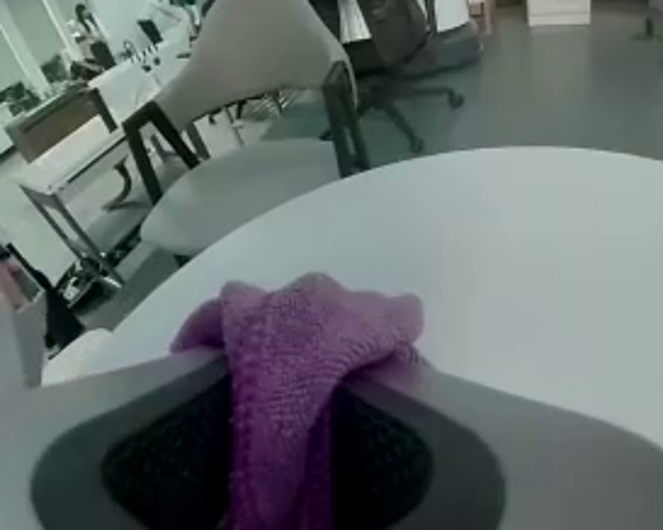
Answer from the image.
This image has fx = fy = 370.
Which is further into the scene, pixel (x=496, y=93) or pixel (x=248, y=351)? Tell me briefly. -> Farther: pixel (x=496, y=93)
Say which is more distant from the camera: pixel (x=297, y=130) or pixel (x=287, y=254). Tell me briefly. -> Pixel (x=297, y=130) lies farther out.
How much distance separates the camera from pixel (x=312, y=326), in m? Tell me briefly. -> Close to 0.09 m.
camera to pixel (x=477, y=13) distance pls
Measure in m. Tell me briefly. -> Looks like 1.93 m.
